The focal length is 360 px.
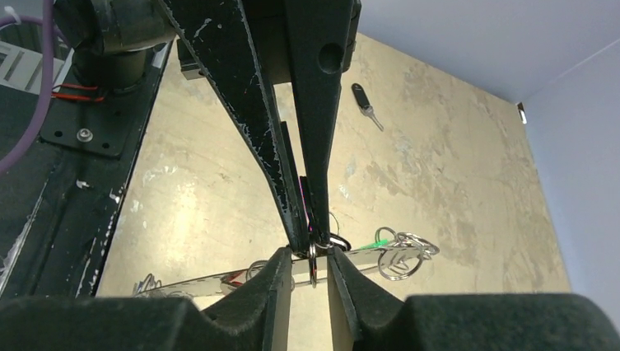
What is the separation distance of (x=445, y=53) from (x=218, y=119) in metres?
0.501

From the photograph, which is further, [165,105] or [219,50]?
[165,105]

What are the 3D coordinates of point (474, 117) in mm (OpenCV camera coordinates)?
(323, -114, 695)

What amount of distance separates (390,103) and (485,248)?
0.276m

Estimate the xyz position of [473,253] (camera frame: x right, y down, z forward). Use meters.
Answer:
(0.246, 0.117, 0.533)

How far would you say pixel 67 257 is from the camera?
1.005ft

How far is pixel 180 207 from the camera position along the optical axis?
1.216ft

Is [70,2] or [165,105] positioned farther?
[165,105]

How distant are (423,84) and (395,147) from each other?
0.186 metres

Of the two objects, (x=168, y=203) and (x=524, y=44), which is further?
(x=524, y=44)

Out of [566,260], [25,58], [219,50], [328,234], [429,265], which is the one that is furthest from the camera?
[566,260]

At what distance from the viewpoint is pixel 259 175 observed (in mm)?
428

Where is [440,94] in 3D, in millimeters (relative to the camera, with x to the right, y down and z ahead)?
(248, -154, 674)

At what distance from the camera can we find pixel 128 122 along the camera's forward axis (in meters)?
0.377

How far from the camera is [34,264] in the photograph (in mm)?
294

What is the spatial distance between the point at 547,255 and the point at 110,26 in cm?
71.0

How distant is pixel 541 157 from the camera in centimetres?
73.8

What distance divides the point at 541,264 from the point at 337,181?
0.405 metres

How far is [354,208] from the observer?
468 mm

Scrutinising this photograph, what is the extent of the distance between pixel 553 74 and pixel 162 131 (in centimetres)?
78.5

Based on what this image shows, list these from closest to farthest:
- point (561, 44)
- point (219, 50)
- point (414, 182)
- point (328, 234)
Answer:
1. point (219, 50)
2. point (328, 234)
3. point (414, 182)
4. point (561, 44)

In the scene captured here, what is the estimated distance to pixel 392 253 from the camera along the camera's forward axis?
6.63 inches

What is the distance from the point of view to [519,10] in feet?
2.046
